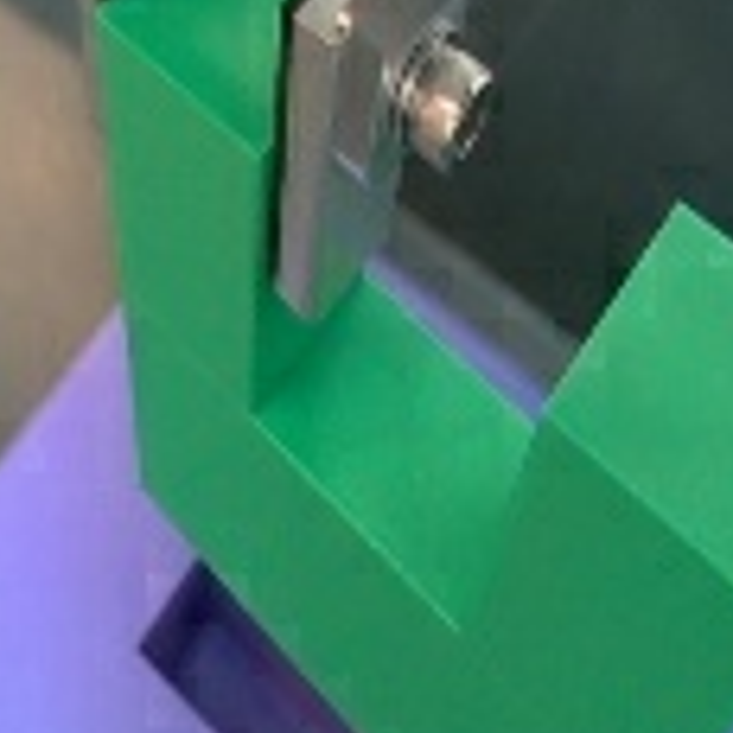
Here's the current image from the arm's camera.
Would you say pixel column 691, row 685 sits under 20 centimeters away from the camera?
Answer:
Yes.
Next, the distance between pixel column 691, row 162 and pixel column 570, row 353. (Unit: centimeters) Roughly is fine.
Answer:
~9 centimeters.
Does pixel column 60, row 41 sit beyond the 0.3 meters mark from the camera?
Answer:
Yes.
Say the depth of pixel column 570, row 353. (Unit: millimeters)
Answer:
~411 millimeters.
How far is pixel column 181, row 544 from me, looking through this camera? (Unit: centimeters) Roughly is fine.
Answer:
~29 centimeters.
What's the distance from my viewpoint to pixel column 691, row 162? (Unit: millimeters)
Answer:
~336 millimeters.
